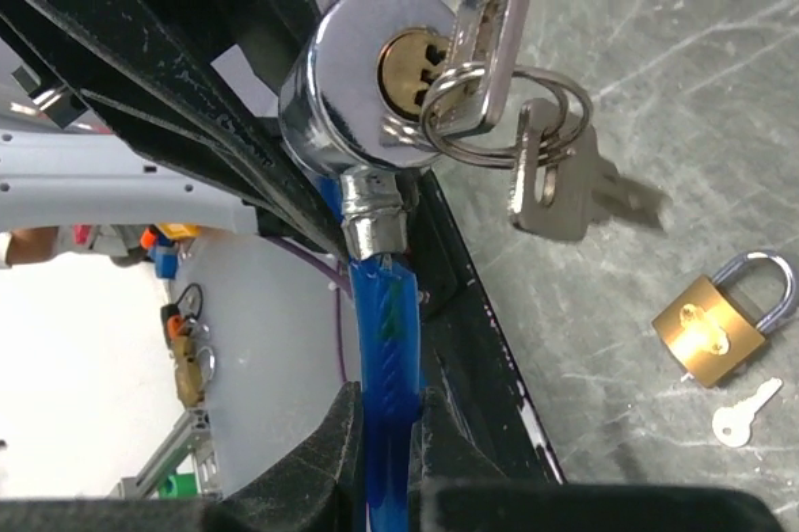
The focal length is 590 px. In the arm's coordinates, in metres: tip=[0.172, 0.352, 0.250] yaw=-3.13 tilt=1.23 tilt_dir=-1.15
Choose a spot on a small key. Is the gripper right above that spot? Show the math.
Small key: pixel (731, 417)
Where the gripper would land: (756, 411)
Error right in the picture ~ -0.013 m
Error up in the picture ~ -0.003 m
Picture right, in the arm's axes = (cos(yaw), sin(yaw)) = (cos(-3.13), sin(-3.13)) = (-1.000, -0.012)
Picture up, in the arm's axes = (-sin(yaw), cos(yaw)) = (0.012, -1.000)
Move = error right * picture right + error up * picture up = -0.013 * (-1.000, -0.012) + (-0.003) * (0.012, -1.000) = (0.013, 0.003) m
New position = tip + move = (0.172, 0.352) + (0.013, 0.003) = (0.185, 0.355) m
Length of the move = sqrt(0.013**2 + 0.003**2) = 0.013 m
Lined up (within 0.02 m)? 0.013 < 0.02, so yes
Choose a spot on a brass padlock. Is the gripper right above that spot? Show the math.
Brass padlock: pixel (711, 338)
Where the gripper would land: (756, 411)
Error right in the picture ~ -0.013 m
Error up in the picture ~ 0.038 m
Picture right, in the arm's axes = (cos(yaw), sin(yaw)) = (cos(-3.13), sin(-3.13)) = (-1.000, -0.012)
Picture up, in the arm's axes = (-sin(yaw), cos(yaw)) = (0.012, -1.000)
Move = error right * picture right + error up * picture up = -0.013 * (-1.000, -0.012) + 0.038 * (0.012, -1.000) = (0.013, -0.038) m
New position = tip + move = (0.172, 0.352) + (0.013, -0.038) = (0.185, 0.314) m
Length of the move = sqrt(0.013**2 + (-0.038)**2) = 0.040 m
Lined up (within 0.02 m)? 0.040 >= 0.02, so no
